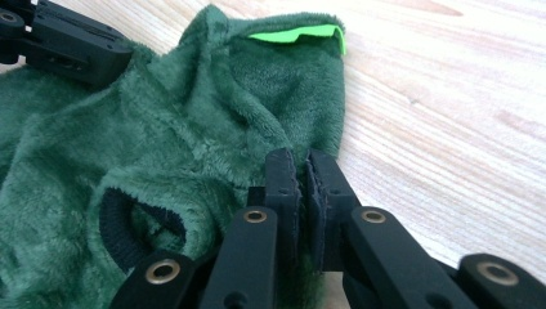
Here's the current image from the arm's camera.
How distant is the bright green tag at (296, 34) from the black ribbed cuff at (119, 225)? ~96mm
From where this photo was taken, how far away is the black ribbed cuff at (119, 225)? Close to 95mm.
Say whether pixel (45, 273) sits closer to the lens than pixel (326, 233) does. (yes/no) No.
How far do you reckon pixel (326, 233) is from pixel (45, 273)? I'd say 99mm.
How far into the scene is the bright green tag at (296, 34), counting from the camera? Approximately 110mm.
